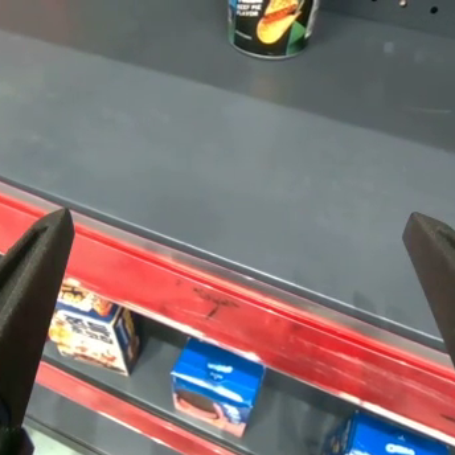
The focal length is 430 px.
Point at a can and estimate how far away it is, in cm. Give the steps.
Location: (270, 24)
Endpoints: (229, 29), (311, 29)
Apparent size = 311 - 229 = 82 px
Real size ≈ 6.1 cm
Depth = focal length · real size / apparent size = 430 · 6.1 / 82 = 32.0 cm
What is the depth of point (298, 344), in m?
0.21
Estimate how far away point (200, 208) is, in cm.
23.5
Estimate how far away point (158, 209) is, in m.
0.23
